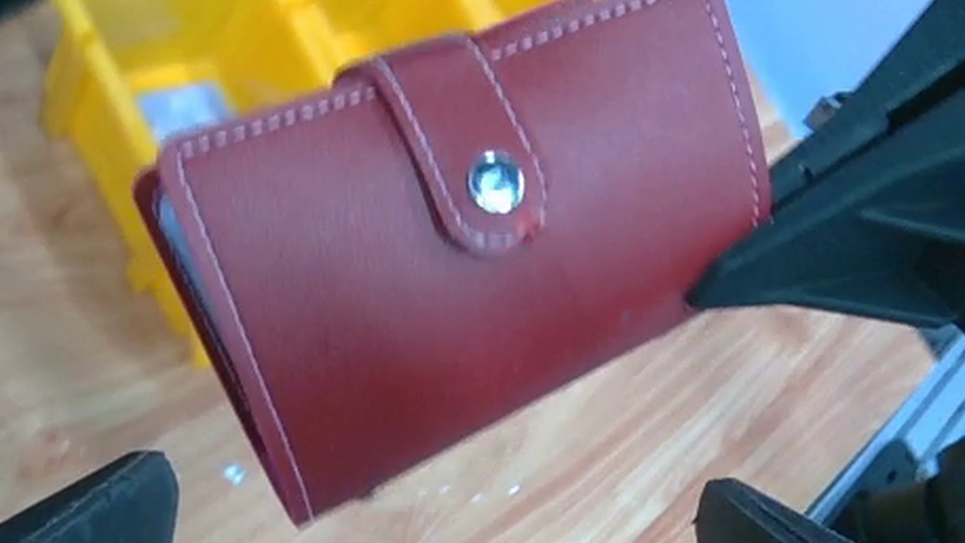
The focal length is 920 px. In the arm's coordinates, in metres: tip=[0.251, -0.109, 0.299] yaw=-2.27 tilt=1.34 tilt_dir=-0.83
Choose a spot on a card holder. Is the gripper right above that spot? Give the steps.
Card holder: pixel (474, 254)
Spot straight below the gripper: (381, 508)
Offset right in the picture ≈ -0.001 m
Offset up in the picture ≈ 0.035 m
Picture right, in the arm's axes = (cos(yaw), sin(yaw)) = (cos(-2.27), sin(-2.27)) = (-0.644, -0.765)
Picture up, in the arm's axes = (-sin(yaw), cos(yaw)) = (0.765, -0.644)
Move = offset right × picture right + offset up × picture up = -0.001 × (-0.644, -0.765) + 0.035 × (0.765, -0.644) = (0.027, -0.022) m
New position = tip + move = (0.251, -0.109) + (0.027, -0.022) = (0.278, -0.131) m
Length of the move = √(0.027² + (-0.022)²) = 0.035 m
Lined up (within 0.02 m)? 0.035 ≥ 0.02, so no
